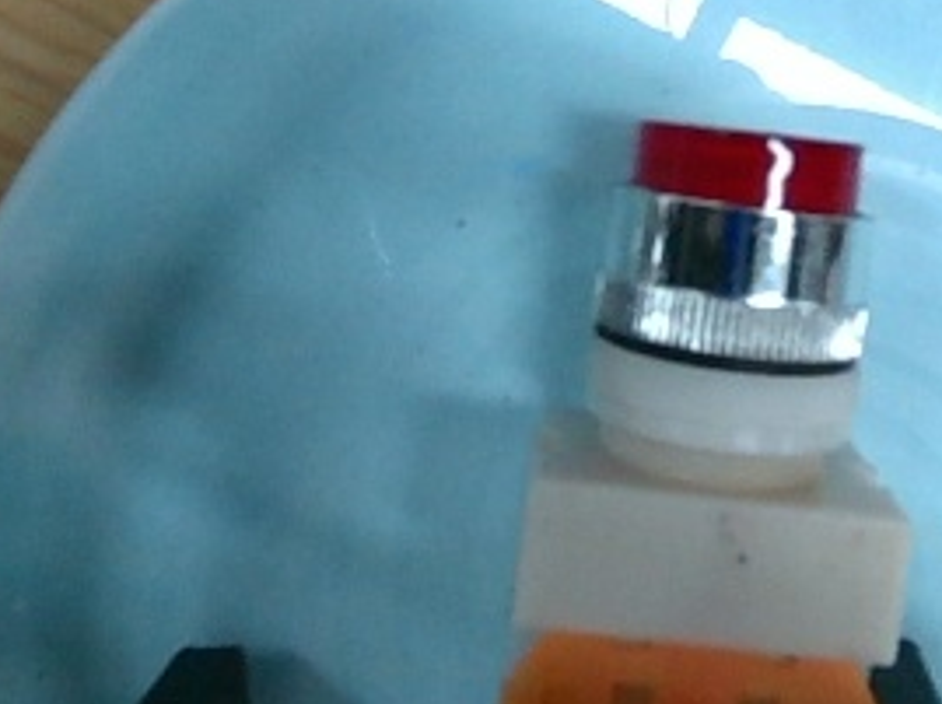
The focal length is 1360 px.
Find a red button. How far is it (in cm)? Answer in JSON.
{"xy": [747, 169], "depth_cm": 13.2}
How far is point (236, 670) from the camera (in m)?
0.153
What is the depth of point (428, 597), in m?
0.164
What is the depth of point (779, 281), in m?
0.133
